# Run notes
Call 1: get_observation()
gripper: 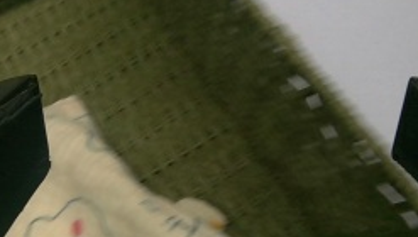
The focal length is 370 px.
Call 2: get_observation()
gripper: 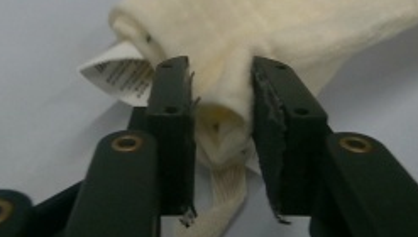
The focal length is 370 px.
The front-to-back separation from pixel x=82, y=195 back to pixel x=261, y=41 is 6 cm.
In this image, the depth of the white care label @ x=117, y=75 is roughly 12 cm.
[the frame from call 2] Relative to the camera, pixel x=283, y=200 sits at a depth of 8 cm.
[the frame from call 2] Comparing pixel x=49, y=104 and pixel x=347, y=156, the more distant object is pixel x=49, y=104.
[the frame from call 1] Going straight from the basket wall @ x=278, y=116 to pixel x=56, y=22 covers 19 cm.
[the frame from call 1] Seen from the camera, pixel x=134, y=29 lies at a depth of 27 cm.
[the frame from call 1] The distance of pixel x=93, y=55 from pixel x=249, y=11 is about 15 cm.
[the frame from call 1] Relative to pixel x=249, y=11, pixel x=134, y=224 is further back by 7 cm.
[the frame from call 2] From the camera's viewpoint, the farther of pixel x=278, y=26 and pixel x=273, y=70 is pixel x=278, y=26.
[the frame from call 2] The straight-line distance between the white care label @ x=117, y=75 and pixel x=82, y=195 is 6 cm.
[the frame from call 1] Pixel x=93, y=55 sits 26 cm from the camera.
